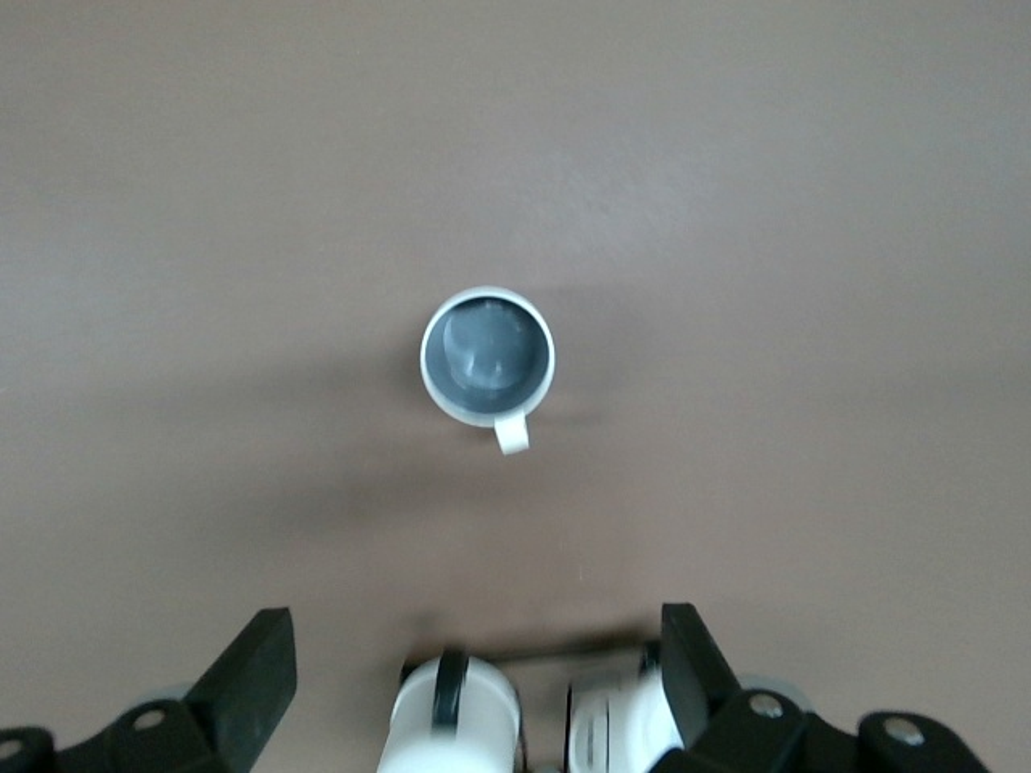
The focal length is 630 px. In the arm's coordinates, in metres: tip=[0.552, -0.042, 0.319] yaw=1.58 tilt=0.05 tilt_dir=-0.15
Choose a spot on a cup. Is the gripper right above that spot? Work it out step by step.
Cup: pixel (488, 347)
Spot straight below the gripper: (502, 415)
Offset right in the picture ~ -0.011 m
Offset up in the picture ~ 0.041 m
Picture right, in the arm's axes = (cos(yaw), sin(yaw)) = (cos(1.58), sin(1.58)) = (-0.009, 1.000)
Picture up, in the arm's axes = (-sin(yaw), cos(yaw)) = (-1.000, -0.009)
Move = offset right * picture right + offset up * picture up = -0.011 * (-0.009, 1.000) + 0.041 * (-1.000, -0.009) = (-0.041, -0.011) m
Goal = tip + move = (0.552, -0.042) + (-0.041, -0.011) = (0.511, -0.053) m
Distance to move = sqrt((-0.041)**2 + (-0.011)**2) = 0.042 m
Lined up (within 0.02 m)? 0.042 >= 0.02, so no
